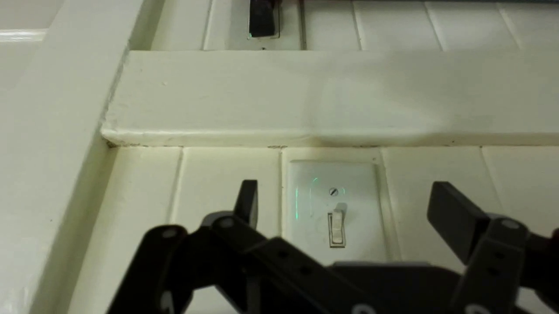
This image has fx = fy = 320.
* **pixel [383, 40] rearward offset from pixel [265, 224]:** 10.6 cm
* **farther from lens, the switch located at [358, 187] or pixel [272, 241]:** the switch located at [358, 187]
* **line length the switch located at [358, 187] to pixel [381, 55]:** 13.6 cm
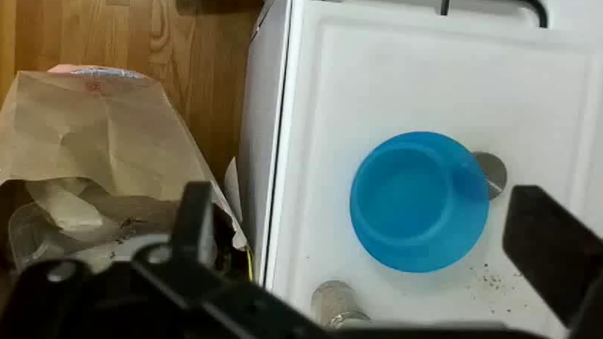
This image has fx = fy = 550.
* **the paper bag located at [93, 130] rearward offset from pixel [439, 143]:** 14.5 cm
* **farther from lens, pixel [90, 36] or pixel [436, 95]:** pixel [90, 36]
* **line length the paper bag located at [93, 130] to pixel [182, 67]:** 82.4 cm
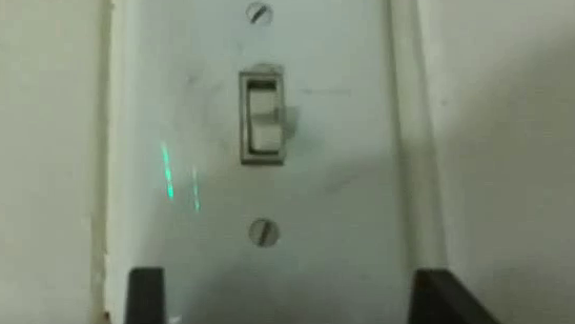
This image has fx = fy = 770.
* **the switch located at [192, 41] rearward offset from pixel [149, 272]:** 5.2 cm
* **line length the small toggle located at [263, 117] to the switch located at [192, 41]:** 2.8 cm
